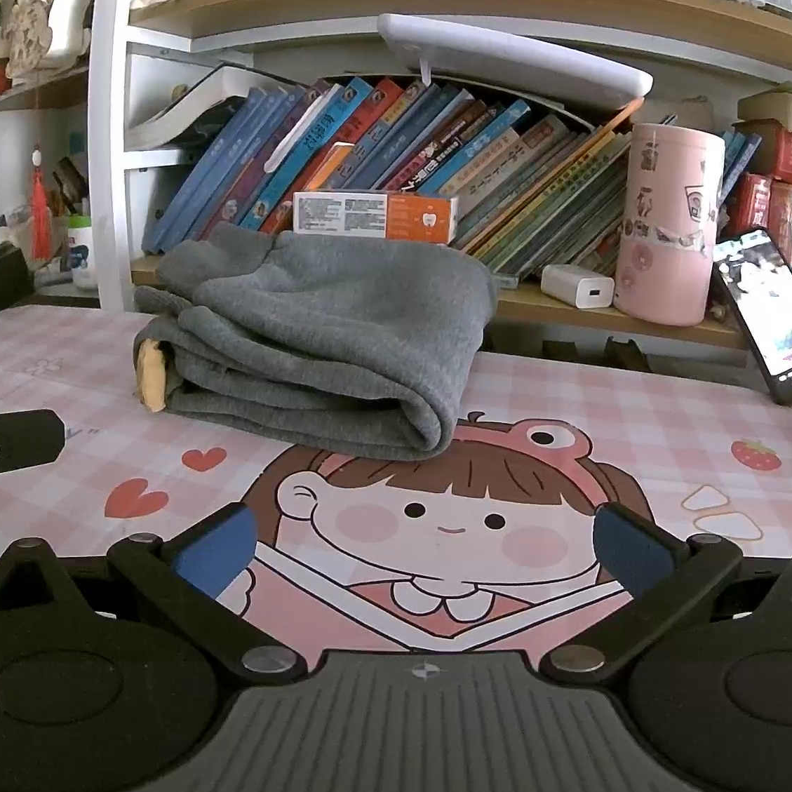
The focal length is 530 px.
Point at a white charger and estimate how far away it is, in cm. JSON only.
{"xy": [576, 286], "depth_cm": 41.4}
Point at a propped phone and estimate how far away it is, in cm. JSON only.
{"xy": [774, 315], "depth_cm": 37.9}
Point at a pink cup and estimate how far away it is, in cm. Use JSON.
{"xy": [667, 224], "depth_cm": 36.6}
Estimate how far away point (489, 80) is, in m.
0.405
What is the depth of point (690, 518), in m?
0.232
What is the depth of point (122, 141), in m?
0.440
